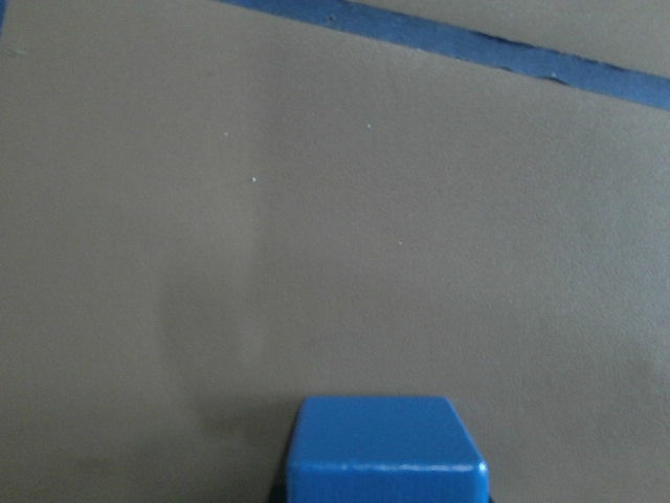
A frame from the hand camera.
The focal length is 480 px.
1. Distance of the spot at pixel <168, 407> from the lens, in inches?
roughly 6.7 inches
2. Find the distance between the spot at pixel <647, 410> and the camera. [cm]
roughly 16.6 centimeters
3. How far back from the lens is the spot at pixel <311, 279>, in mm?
roughly 168 millimeters
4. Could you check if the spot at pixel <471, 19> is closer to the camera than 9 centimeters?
no
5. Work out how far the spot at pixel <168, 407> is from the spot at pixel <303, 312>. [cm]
roughly 5.8 centimeters
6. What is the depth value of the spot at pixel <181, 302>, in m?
roughly 0.169 meters
